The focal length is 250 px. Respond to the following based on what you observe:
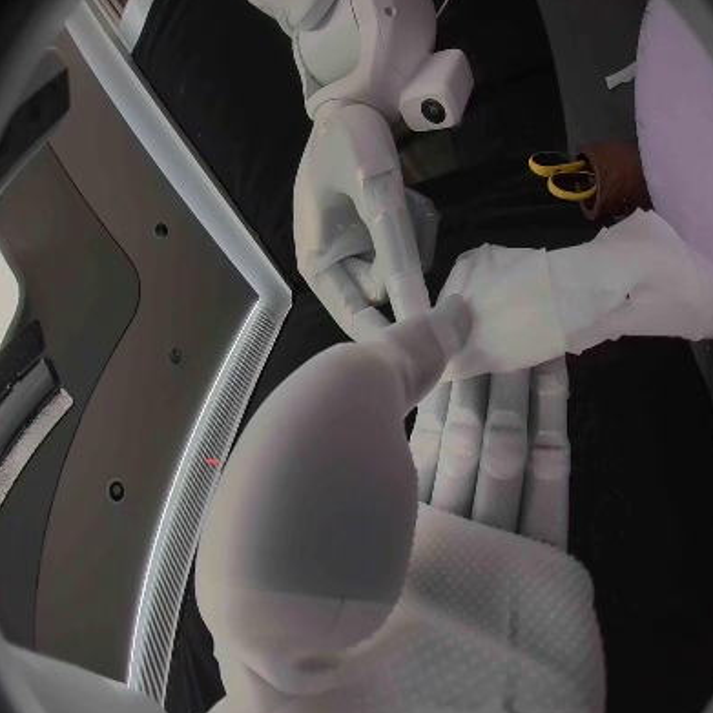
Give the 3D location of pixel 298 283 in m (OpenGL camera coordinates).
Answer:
(-0.391, 0.392, -1.631)

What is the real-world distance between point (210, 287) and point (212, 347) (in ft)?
0.90

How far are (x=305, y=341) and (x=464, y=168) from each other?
1053 mm

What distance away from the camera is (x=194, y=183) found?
3.926ft

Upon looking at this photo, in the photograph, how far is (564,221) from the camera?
67.5 centimetres

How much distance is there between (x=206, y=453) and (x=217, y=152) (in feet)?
4.48

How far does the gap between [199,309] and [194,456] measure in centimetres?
63.0

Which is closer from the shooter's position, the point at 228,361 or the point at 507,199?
the point at 507,199

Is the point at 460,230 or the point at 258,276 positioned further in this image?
the point at 258,276

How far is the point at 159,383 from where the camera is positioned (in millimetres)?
1043

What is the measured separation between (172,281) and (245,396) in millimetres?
655

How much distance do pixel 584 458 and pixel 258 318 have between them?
5.182 ft

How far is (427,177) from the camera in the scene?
107.7 centimetres

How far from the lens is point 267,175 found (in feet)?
3.97

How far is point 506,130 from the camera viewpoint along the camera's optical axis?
0.76 m

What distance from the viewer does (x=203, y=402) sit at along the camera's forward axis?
3.938 ft

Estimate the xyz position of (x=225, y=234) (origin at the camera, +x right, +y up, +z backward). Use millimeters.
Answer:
(-795, 599, -1346)

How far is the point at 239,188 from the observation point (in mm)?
1314

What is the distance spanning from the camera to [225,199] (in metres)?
1.34

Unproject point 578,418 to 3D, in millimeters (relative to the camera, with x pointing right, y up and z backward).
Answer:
(504, -102, -415)

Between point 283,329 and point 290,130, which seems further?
point 283,329
